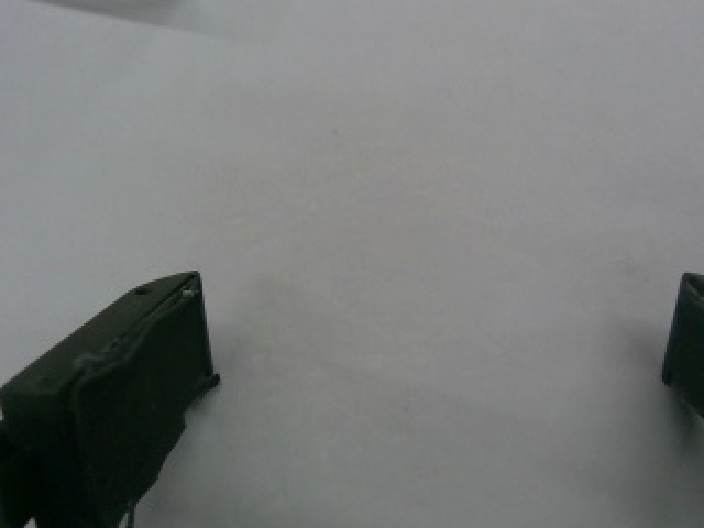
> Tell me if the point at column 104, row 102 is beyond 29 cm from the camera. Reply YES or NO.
NO
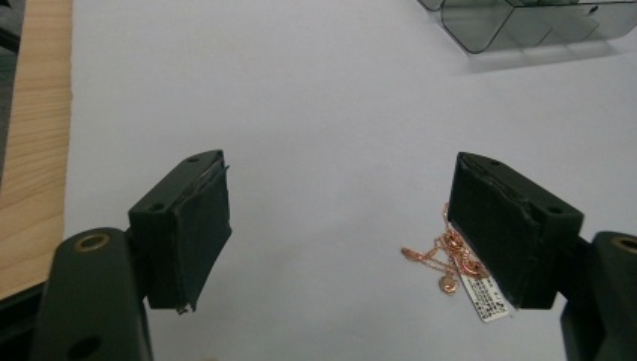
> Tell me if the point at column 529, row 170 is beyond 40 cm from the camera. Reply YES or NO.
NO
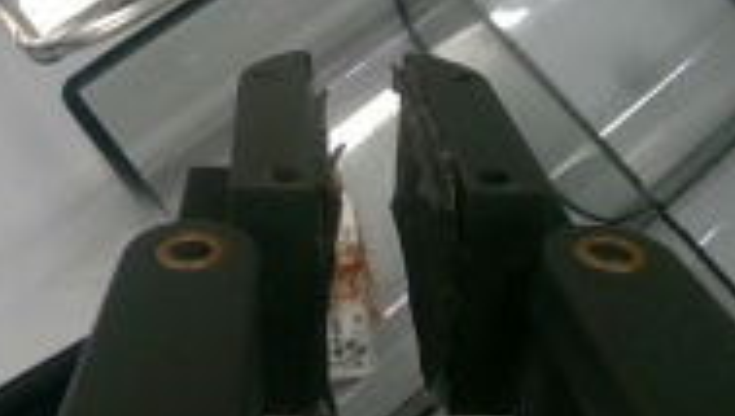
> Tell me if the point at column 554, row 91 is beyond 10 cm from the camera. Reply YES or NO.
YES
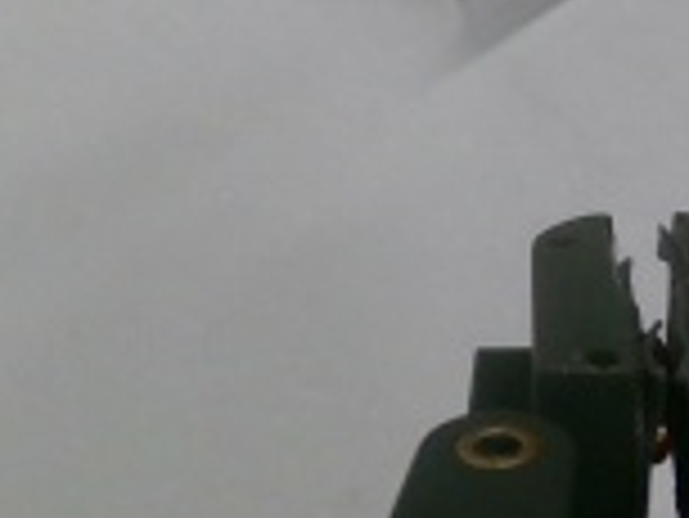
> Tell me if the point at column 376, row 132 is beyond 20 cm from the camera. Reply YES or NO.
YES
